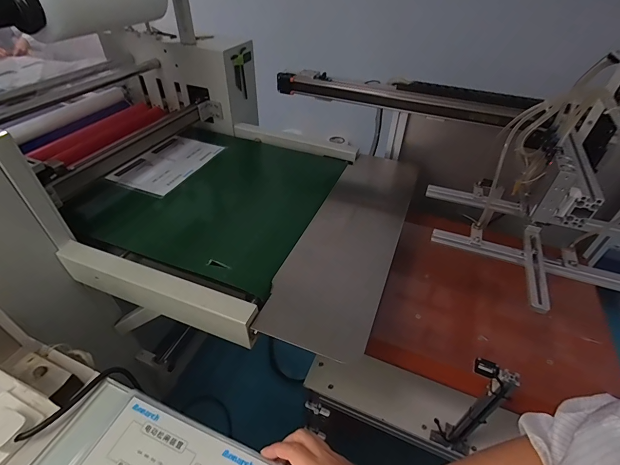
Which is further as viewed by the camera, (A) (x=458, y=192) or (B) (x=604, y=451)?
(A) (x=458, y=192)

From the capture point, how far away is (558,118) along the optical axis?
715mm

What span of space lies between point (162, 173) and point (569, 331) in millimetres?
1026

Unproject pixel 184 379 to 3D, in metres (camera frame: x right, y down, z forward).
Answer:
(-0.445, 0.521, 1.151)

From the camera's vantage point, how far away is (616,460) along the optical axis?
20.6 centimetres

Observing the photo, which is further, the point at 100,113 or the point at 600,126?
the point at 100,113

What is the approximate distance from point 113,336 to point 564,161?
1.097 m

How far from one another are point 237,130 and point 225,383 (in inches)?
35.63

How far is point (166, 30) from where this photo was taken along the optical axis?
1049 millimetres

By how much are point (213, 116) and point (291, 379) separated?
98.3 centimetres

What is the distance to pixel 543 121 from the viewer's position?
69.2 centimetres

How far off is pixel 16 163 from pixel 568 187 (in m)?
0.882

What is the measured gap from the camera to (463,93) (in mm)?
839

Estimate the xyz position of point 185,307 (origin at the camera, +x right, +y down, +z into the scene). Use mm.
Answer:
(-208, 126, 547)

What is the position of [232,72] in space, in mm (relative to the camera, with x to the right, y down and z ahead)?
(-238, -493, 1003)

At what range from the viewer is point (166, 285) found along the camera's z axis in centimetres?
56.0

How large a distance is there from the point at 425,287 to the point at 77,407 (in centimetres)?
86.2

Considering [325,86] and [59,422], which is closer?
[59,422]

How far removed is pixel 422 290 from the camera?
38.81 inches

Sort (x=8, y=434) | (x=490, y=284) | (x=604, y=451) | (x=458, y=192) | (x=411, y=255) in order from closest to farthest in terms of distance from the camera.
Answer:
(x=604, y=451) → (x=8, y=434) → (x=458, y=192) → (x=490, y=284) → (x=411, y=255)

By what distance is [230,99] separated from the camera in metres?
1.043

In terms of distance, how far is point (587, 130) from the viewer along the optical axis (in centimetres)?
72.4

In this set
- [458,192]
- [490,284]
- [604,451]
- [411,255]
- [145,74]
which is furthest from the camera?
[145,74]
